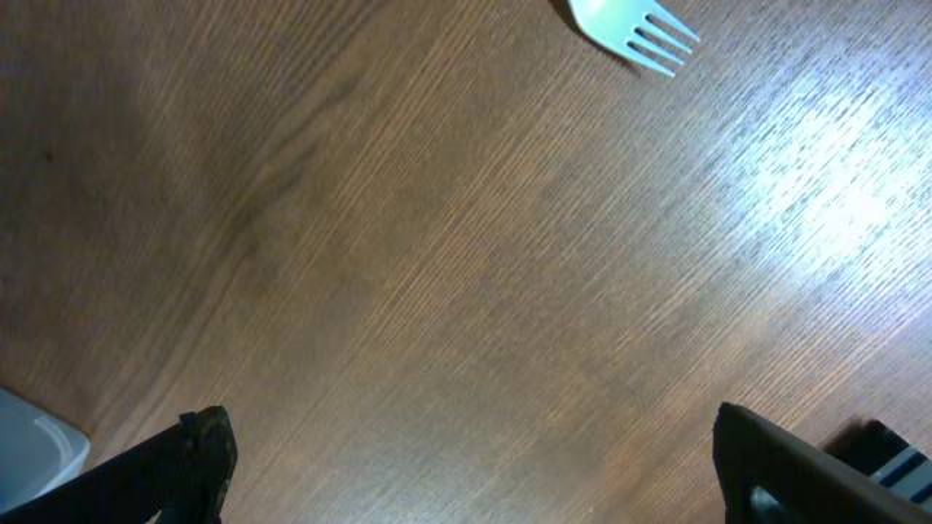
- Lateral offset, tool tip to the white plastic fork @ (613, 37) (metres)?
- 0.064 metres right.
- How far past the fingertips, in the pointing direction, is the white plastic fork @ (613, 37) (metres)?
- 0.152 metres.
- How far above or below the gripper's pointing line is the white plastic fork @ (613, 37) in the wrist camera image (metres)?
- 0.075 metres up.
